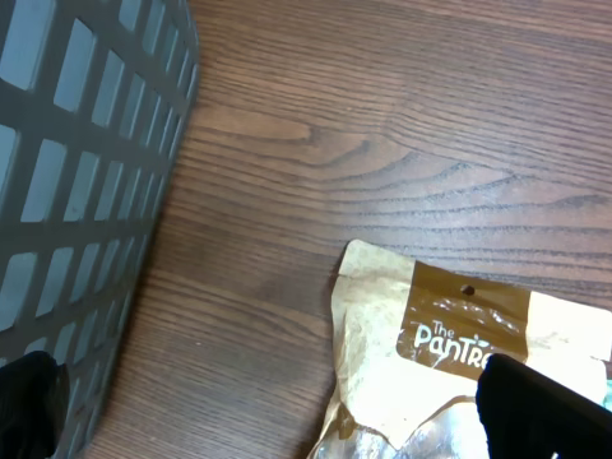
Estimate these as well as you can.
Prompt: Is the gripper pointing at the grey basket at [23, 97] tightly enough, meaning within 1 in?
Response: no

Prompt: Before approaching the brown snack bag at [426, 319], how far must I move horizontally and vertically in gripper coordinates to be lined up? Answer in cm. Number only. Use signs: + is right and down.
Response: 9.8, 8.1

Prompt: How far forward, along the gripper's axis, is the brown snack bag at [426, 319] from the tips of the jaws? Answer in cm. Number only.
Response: 12.4

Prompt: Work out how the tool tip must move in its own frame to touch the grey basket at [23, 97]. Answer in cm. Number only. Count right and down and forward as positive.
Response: -6.3, -5.6, 4.5

